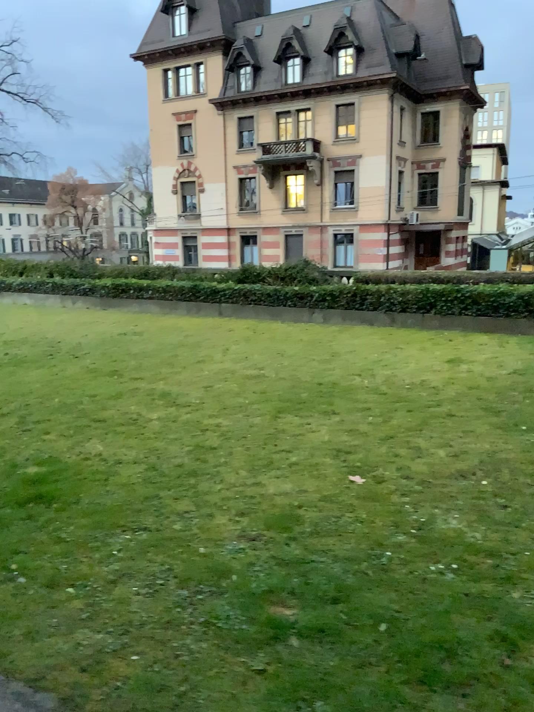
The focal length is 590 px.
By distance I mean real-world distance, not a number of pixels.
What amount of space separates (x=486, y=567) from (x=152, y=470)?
84.8 inches

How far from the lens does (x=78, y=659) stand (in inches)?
85.6

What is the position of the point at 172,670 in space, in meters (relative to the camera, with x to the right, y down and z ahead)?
(-0.33, 1.15, 2.11)

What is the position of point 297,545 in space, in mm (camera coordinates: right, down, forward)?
(157, 977, 2939)

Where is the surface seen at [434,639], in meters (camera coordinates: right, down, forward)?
(0.63, 1.09, 2.22)

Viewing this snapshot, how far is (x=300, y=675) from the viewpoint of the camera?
2.07 meters

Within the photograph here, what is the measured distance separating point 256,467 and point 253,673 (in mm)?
1892

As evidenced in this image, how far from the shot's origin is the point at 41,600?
2.54 metres

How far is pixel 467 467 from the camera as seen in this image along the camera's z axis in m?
3.82

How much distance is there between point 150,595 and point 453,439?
260 cm

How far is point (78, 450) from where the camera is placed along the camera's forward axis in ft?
14.0

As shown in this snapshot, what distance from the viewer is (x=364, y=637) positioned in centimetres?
225

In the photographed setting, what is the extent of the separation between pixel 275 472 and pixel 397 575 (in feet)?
4.34

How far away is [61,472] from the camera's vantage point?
3.89m

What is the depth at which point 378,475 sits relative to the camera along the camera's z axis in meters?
3.74

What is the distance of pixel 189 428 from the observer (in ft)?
15.4
